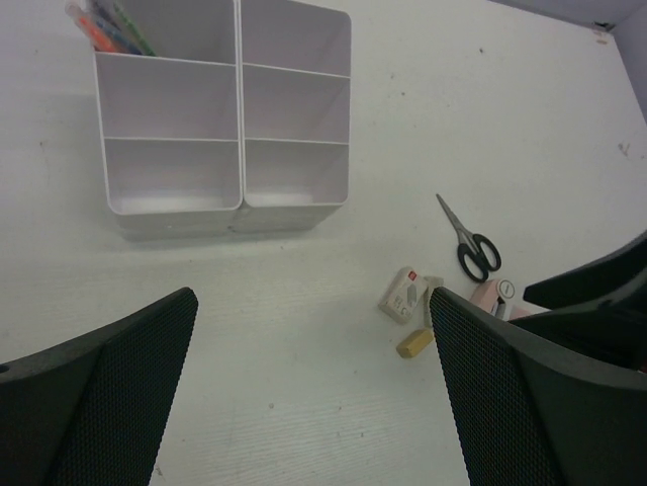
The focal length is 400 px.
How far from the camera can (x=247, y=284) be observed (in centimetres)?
36.5

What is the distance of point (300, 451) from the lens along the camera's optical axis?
342mm

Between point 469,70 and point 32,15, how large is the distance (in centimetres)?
52.4

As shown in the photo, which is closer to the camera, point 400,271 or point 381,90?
point 400,271

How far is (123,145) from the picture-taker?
27.2 centimetres

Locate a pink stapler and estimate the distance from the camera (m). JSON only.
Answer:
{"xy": [495, 296], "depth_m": 0.440}

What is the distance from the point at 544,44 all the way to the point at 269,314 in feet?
2.170

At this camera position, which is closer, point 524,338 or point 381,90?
point 524,338

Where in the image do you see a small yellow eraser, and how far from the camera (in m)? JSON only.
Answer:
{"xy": [414, 343], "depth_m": 0.389}

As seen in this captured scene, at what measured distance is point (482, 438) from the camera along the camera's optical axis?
100 millimetres

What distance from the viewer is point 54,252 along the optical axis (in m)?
0.314

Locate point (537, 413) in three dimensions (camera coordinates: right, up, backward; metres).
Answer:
(0.039, -0.032, -0.074)

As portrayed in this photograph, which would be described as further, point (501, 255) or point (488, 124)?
point (488, 124)

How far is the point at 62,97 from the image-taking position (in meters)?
0.349

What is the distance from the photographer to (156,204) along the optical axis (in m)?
0.353

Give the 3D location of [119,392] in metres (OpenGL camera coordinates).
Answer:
(-0.050, -0.035, -0.093)

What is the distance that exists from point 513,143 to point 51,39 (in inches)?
22.04

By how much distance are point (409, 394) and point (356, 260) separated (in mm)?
145

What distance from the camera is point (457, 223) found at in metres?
0.479
